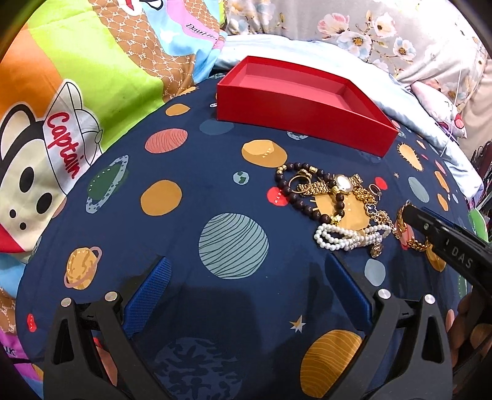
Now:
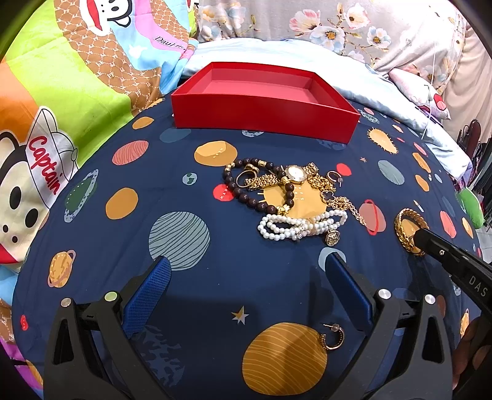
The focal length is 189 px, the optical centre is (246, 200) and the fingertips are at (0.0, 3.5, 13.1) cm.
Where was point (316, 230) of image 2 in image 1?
[365, 242]
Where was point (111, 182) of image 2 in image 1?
[146, 172]
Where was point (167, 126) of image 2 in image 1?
[206, 117]
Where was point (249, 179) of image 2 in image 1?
[302, 185]
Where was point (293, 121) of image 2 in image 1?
[338, 129]
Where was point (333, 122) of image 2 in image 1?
[371, 134]
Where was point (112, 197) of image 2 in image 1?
[148, 189]
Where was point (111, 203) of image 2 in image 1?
[148, 196]
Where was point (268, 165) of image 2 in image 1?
[319, 172]
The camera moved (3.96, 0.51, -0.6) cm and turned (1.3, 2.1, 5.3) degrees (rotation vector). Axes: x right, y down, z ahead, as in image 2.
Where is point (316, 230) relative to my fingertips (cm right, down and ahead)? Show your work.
In image 1: (365, 242)
Lens distortion: too large to triangulate
Depth ≈ 13.3 cm
Right of the camera ≈ 5.3 cm
Down from the camera ≈ 2.2 cm
From the fingertips = (right, down, depth) - fingertips = (5.3, 2.2, 13.3) - (0.0, 3.5, 13.1) = (5.3, -1.3, 0.2) cm
Between the fingers? no
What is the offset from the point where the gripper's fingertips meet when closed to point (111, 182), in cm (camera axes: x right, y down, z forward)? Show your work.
In image 1: (146, 172)
Lens distortion: too large to triangulate
Depth ≈ 16.0 cm
Right of the camera ≈ -14.0 cm
Down from the camera ≈ -1.8 cm
From the fingertips = (right, down, depth) - fingertips = (-14.0, -1.8, 16.0) - (0.0, 3.5, 13.1) = (-14.0, -5.3, 2.9) cm
Between the fingers? no
